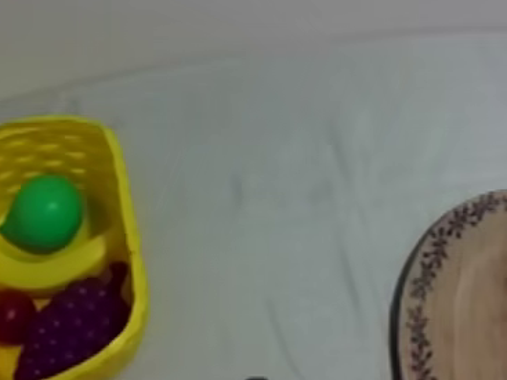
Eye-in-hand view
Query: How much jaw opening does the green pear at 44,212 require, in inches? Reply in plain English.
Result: The true width of the green pear at 44,212 is 2.6 inches.
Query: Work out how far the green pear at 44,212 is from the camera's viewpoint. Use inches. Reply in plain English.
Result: The distance from the camera to the green pear at 44,212 is 18.2 inches.
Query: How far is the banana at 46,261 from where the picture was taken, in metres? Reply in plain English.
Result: Relative to the camera, the banana at 46,261 sits at a depth of 0.464 metres.
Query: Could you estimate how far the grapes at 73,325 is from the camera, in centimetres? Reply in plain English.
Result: The grapes at 73,325 sits 42.9 centimetres from the camera.
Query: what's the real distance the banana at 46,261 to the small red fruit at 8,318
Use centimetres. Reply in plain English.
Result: The real-world distance between the banana at 46,261 and the small red fruit at 8,318 is approximately 6.0 centimetres.
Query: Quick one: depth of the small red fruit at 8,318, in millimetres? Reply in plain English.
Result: In camera coordinates, the small red fruit at 8,318 has a depth of 445 millimetres.
